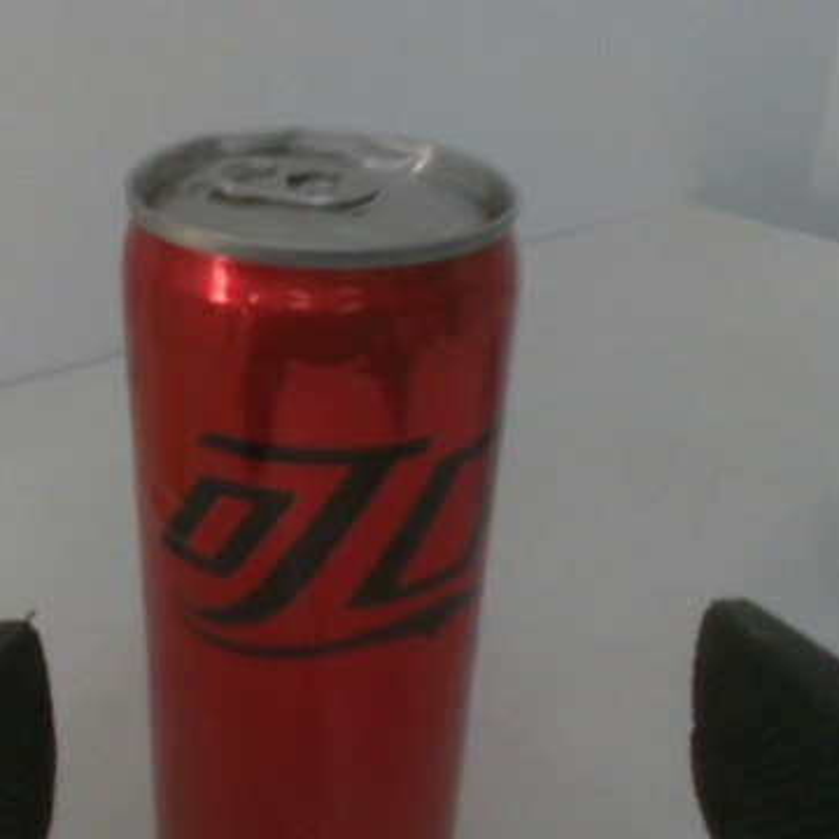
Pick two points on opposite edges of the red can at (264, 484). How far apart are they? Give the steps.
Actual size ≈ 5.6 cm
Edges: (138, 484), (490, 484)
Size in pixels = 490 - 138 = 352 px
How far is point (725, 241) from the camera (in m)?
0.60
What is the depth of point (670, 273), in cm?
54.8
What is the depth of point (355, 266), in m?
0.14
